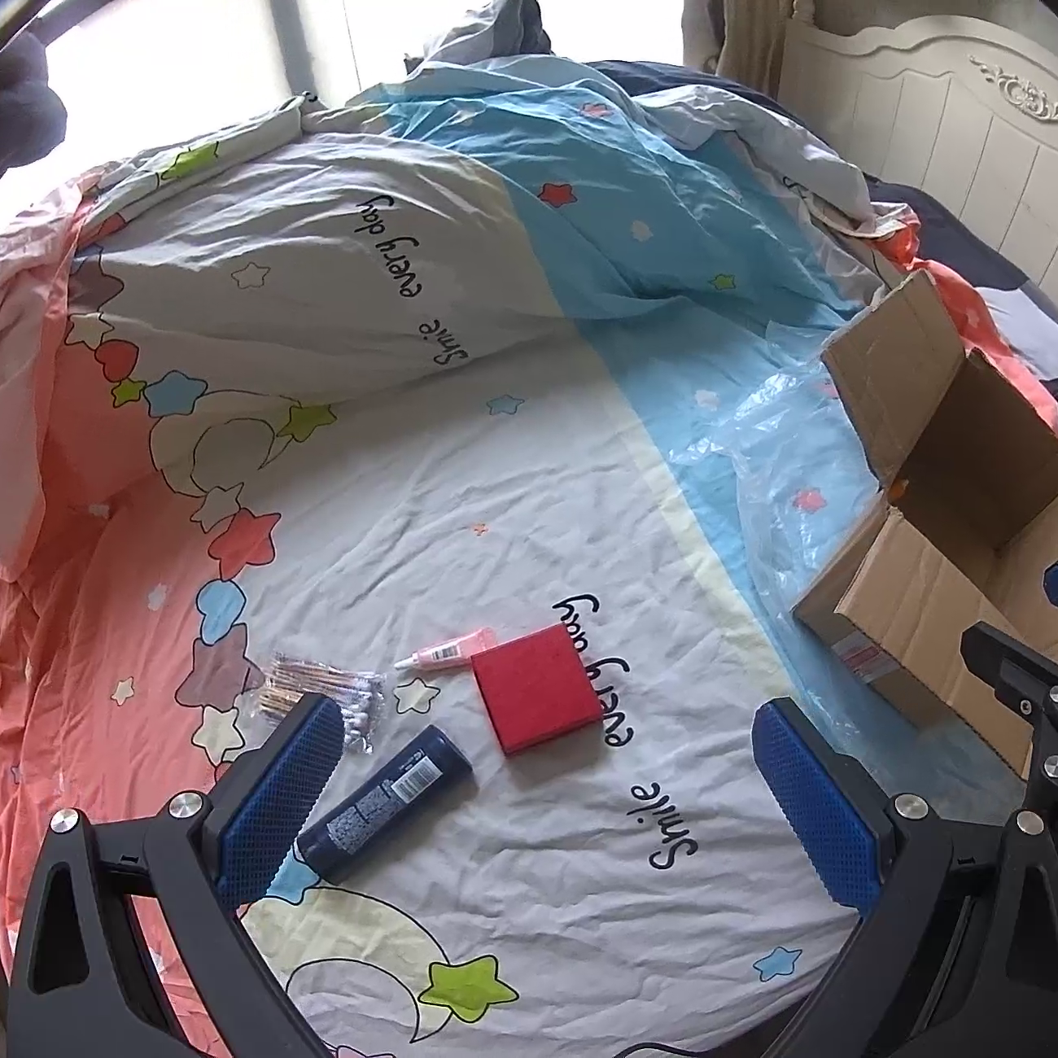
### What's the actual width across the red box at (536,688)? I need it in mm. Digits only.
68

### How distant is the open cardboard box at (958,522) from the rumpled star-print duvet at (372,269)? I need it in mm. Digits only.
616

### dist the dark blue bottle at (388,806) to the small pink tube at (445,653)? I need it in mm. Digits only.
117

